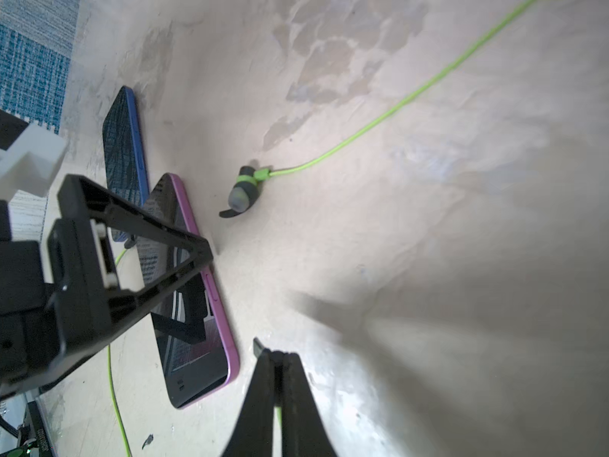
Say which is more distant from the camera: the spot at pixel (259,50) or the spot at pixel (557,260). The spot at pixel (259,50)
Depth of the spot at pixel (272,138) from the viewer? Approx. 0.150 meters
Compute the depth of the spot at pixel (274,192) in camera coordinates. Approx. 0.146 meters
